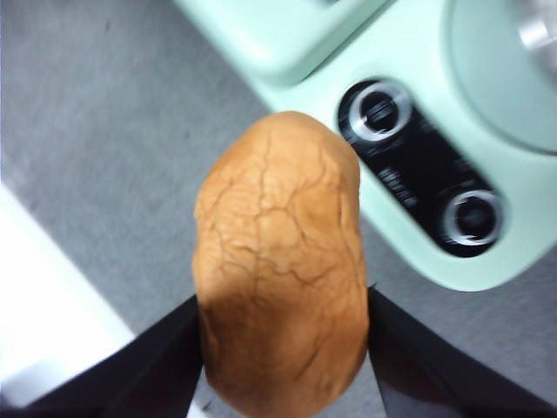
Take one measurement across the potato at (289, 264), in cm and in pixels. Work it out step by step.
Real span ≈ 4.6 cm
Opposite edges: (193, 271), (363, 260)
Span in the image = √((363 − 193)² + (271 − 260)²) = 170 px
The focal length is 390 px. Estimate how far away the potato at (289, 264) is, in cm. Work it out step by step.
Distance from the camera = focal length × real span / span in the image = 390 × 4.6 / 170 = 10.6 cm
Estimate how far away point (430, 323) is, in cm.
30.9
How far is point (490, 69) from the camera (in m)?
0.205
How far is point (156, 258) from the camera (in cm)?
32.7
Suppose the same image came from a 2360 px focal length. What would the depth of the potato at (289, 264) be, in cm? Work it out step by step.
Distance from the camera = focal length × real span / span in the image = 2360 × 4.6 / 170 = 63.9 cm
